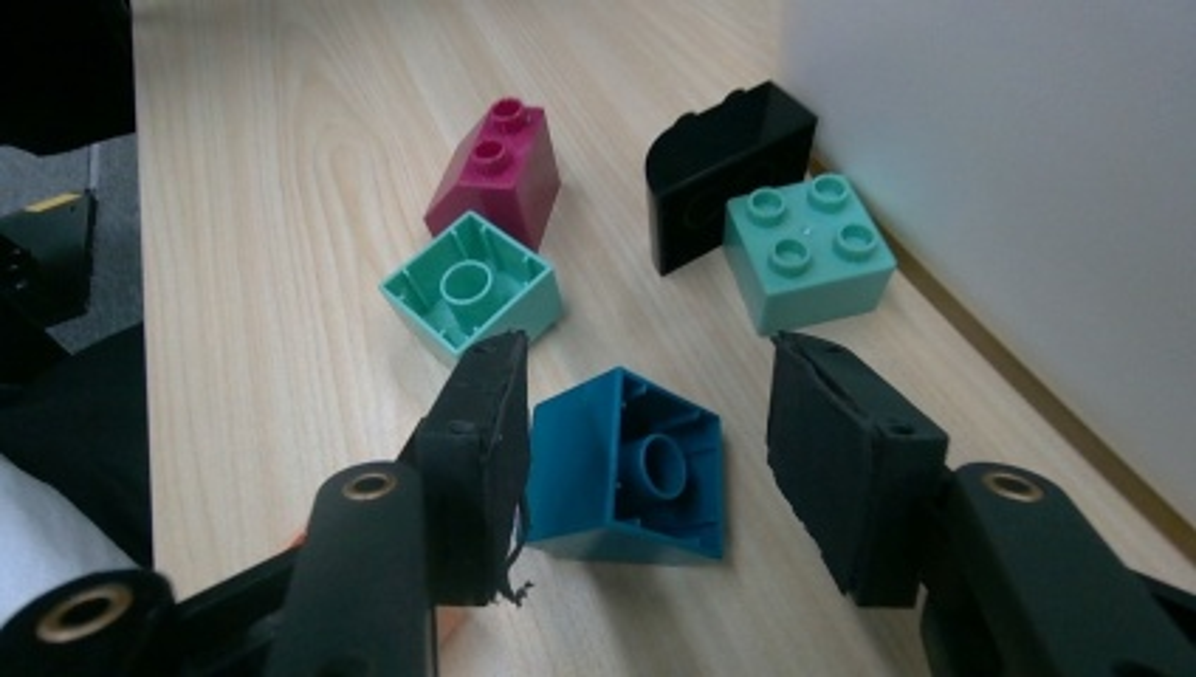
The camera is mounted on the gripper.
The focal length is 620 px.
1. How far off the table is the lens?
138mm
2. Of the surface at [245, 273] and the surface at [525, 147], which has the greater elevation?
the surface at [525, 147]
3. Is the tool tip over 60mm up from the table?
no
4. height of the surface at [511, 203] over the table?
23mm
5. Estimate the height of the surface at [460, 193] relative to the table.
25mm
